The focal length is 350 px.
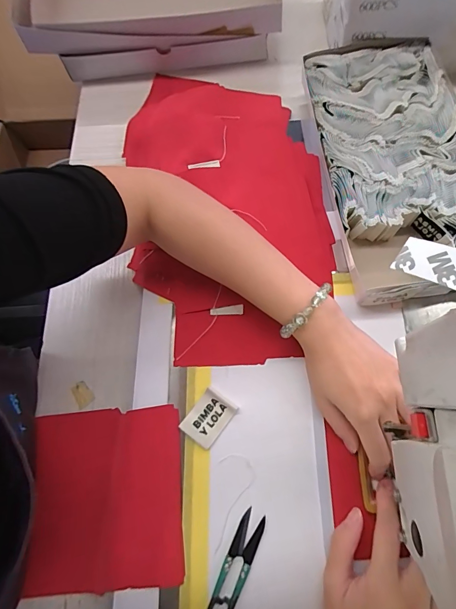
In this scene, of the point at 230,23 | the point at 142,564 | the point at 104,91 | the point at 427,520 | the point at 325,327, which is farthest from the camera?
the point at 104,91

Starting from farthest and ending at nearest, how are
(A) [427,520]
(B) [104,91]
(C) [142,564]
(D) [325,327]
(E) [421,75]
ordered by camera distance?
1. (B) [104,91]
2. (E) [421,75]
3. (C) [142,564]
4. (D) [325,327]
5. (A) [427,520]

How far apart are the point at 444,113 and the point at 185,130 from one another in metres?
0.298

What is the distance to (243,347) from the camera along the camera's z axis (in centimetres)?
35.7

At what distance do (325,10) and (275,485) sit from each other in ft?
2.054

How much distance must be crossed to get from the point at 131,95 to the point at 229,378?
15.75 inches

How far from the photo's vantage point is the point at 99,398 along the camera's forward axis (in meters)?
0.384

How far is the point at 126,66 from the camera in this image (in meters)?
0.467

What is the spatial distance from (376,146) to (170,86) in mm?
292

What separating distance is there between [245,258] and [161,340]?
0.434ft

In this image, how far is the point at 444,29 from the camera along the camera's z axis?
374 millimetres

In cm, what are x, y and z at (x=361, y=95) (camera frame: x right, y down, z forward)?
(15.9, -24.7, 37.8)

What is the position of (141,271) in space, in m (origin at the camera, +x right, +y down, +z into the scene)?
(-0.093, -0.038, 0.394)

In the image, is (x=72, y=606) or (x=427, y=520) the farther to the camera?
(x=72, y=606)

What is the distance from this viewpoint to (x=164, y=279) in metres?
0.383

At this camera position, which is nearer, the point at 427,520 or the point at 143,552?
the point at 427,520

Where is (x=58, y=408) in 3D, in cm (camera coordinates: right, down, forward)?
(-17.2, 10.5, 38.7)

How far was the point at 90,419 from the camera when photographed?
38.3 centimetres

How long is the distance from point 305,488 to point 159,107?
0.461m

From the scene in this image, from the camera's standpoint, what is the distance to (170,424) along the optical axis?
1.156ft

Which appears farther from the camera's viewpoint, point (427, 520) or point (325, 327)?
point (325, 327)

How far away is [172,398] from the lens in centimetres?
35.3

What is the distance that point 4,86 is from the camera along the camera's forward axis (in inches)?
31.38
